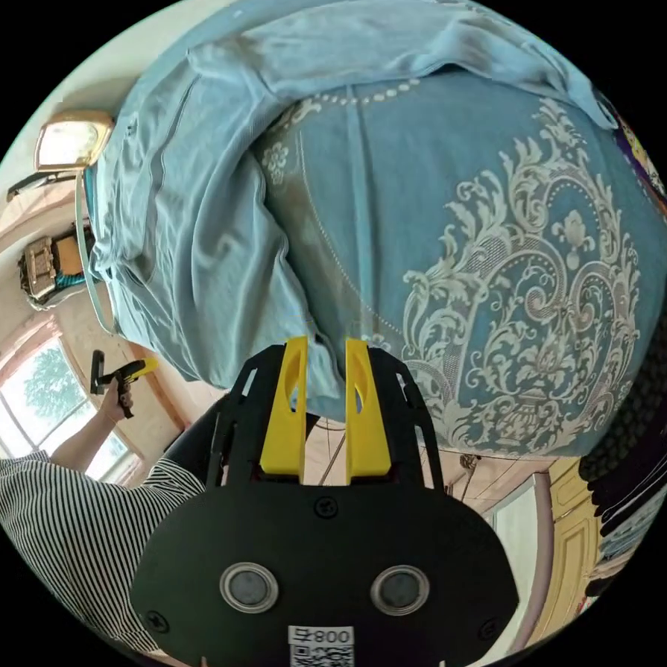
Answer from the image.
[request] How far back from the lens is the spot at pixel (158, 230)?
[A] 29.1 cm
[B] 13.3 cm
[reply] [A] 29.1 cm
[request] Give me the depth of the spot at pixel (181, 184).
[A] 13.7 cm
[B] 23.0 cm
[C] 8.2 cm
[D] 4.9 cm
[reply] [B] 23.0 cm
[request] Camera distance of the spot at pixel (329, 210)?
[A] 32.9 cm
[B] 19.1 cm
[reply] [B] 19.1 cm
[request] Is the spot at pixel (402, 273) nearer the camera than the spot at pixel (146, 314) is?
[A] Yes
[B] No
[reply] [A] Yes
[request] what's the real distance the spot at pixel (375, 289) to the spot at pixel (402, 273)
[A] 31.1 cm
[B] 6.8 cm
[C] 14.5 cm
[D] 3.2 cm
[reply] [D] 3.2 cm
